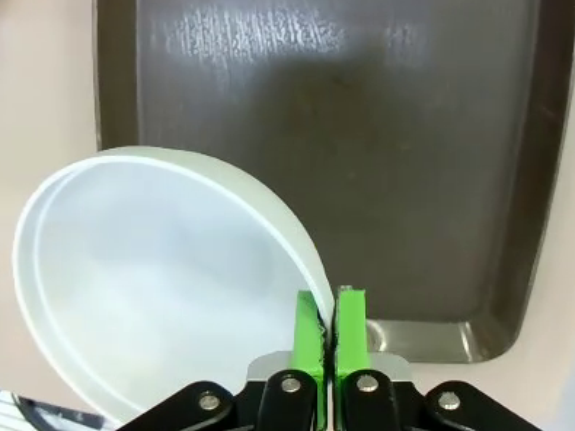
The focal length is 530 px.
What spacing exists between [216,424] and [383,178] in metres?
0.26

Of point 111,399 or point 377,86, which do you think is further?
point 377,86

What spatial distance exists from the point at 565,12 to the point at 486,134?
9.3cm

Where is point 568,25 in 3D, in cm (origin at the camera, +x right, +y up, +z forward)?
(16.2, 10.9, 26.1)

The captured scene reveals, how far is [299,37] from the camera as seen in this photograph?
0.30 m

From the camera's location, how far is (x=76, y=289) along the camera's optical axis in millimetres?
182

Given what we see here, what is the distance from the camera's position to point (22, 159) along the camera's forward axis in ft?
1.19

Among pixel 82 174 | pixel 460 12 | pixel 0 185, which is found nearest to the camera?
pixel 82 174

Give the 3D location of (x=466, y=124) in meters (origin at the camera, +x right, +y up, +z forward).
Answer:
(0.112, 0.056, 0.315)

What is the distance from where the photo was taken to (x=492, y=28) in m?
0.29

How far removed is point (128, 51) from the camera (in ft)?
1.03

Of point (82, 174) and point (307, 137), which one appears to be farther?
point (307, 137)

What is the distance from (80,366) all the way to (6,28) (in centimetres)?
26.1

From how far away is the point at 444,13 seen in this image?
0.947ft

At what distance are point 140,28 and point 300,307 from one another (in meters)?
0.24

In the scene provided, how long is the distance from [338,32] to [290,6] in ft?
0.11

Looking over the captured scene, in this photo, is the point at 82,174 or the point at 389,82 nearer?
the point at 82,174

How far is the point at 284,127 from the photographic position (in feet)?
1.07

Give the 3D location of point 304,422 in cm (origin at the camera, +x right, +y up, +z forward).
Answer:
(0.3, -3.9, 9.5)

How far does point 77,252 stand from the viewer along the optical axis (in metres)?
0.18

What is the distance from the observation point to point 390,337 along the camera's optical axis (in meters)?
0.37

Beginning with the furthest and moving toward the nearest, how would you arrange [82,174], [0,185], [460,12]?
1. [0,185]
2. [460,12]
3. [82,174]

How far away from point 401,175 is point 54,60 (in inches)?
9.73
